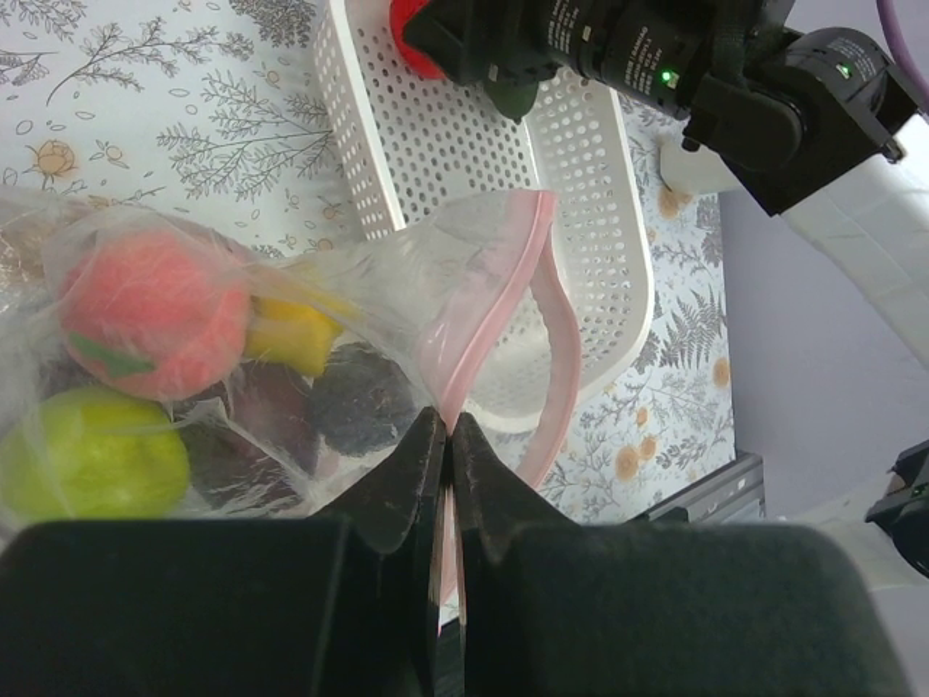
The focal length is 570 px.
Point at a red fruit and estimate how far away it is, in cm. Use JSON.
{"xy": [156, 304], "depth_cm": 23.3}
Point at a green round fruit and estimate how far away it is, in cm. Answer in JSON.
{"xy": [97, 453], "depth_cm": 23.6}
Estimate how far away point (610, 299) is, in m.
0.520
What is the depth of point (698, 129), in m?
0.279
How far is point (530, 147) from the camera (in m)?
0.519
